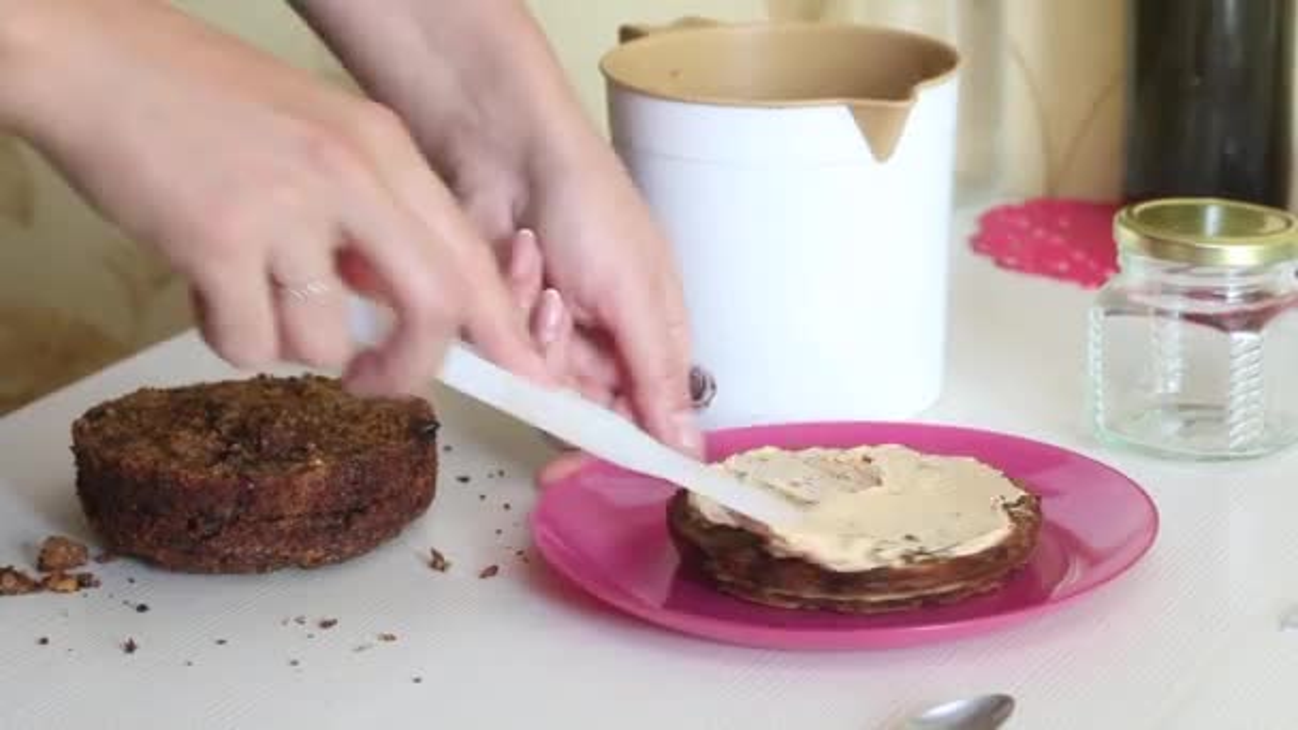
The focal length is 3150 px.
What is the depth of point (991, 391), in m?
1.38
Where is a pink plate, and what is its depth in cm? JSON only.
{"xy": [665, 594], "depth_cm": 116.3}
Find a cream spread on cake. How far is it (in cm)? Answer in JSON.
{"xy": [874, 504], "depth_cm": 116.5}
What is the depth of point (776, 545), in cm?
113.3
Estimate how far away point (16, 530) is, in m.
1.25
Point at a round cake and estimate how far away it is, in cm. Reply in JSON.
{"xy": [861, 530], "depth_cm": 114.1}
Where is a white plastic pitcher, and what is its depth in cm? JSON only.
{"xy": [797, 205], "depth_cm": 128.2}
